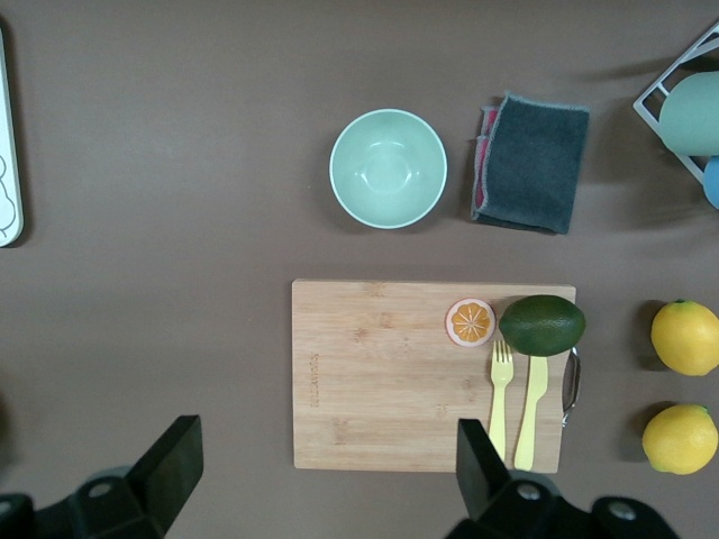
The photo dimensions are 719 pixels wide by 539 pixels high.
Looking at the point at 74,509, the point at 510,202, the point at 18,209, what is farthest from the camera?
the point at 18,209

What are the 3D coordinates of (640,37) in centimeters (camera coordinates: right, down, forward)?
(30.5, -25.6, 47.2)

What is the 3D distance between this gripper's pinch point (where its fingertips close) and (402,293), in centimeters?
34.8

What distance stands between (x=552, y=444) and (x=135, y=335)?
530 millimetres

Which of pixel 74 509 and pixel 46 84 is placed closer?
pixel 74 509

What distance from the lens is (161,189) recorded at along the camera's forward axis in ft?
1.659

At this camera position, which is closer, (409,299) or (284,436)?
(409,299)

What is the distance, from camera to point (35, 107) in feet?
1.624

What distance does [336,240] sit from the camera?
1.674 feet

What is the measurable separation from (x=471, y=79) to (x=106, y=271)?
18.99 inches

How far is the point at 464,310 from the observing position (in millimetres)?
502

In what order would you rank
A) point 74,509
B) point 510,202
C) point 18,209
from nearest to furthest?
point 74,509
point 510,202
point 18,209

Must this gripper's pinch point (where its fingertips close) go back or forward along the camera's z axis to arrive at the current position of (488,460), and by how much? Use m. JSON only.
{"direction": "back", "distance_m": 0.045}

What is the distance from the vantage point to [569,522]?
10.0cm

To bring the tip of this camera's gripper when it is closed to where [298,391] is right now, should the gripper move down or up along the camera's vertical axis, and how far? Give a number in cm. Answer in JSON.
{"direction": "down", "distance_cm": 8.6}

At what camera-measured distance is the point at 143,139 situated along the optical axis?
498 mm

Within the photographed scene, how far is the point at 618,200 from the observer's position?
0.497m

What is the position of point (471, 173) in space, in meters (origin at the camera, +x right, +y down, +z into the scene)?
(0.124, -0.112, 0.496)

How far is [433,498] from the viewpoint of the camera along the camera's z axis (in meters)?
0.553

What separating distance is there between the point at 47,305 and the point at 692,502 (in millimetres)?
844

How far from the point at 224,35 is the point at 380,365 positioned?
1.365 ft

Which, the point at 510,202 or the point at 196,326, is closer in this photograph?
the point at 510,202

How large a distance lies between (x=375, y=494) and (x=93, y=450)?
0.368m

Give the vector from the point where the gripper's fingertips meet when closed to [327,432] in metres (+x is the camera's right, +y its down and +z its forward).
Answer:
(-0.032, 0.139, 0.369)

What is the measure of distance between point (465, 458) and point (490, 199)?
369mm

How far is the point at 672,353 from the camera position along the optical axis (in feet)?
1.571

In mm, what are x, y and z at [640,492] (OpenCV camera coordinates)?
(354, 281, 547)
